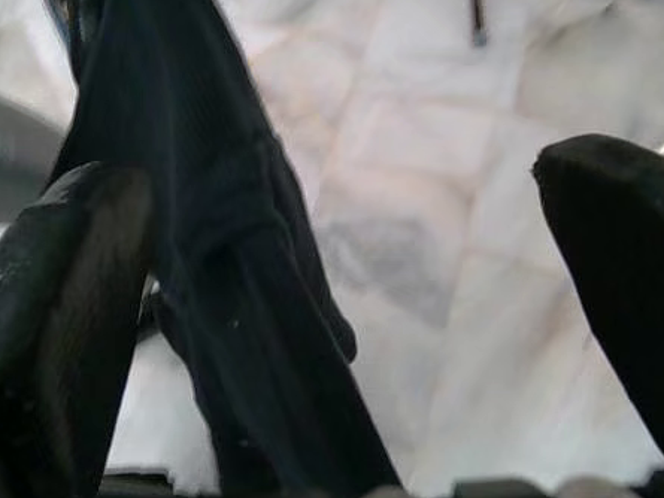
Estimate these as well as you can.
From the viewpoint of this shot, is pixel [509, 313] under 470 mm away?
No

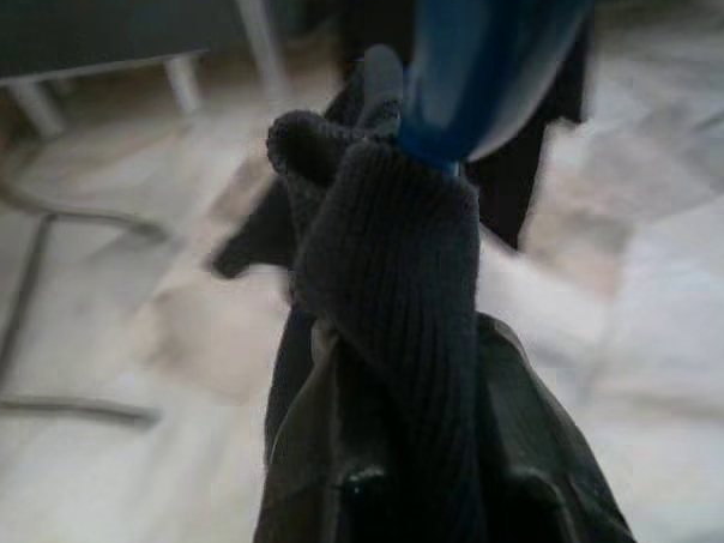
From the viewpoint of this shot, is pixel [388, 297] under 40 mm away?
No

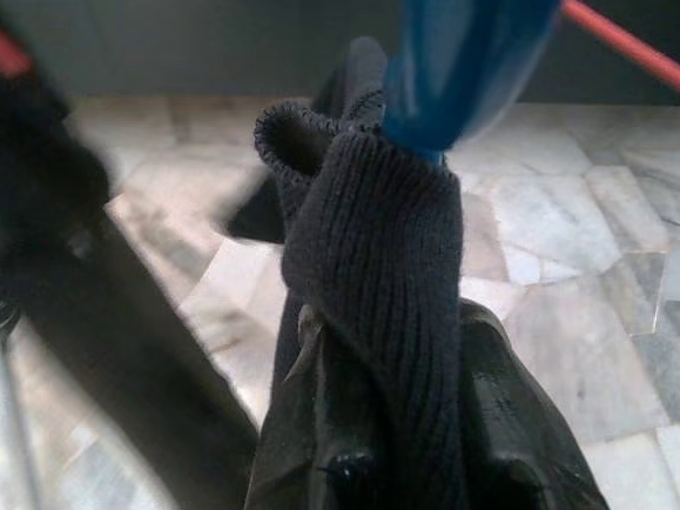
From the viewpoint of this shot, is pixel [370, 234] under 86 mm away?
Yes

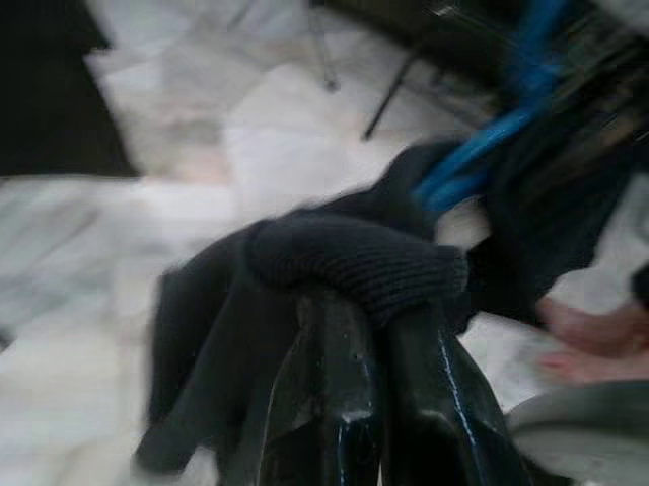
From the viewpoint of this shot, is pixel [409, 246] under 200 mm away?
Yes

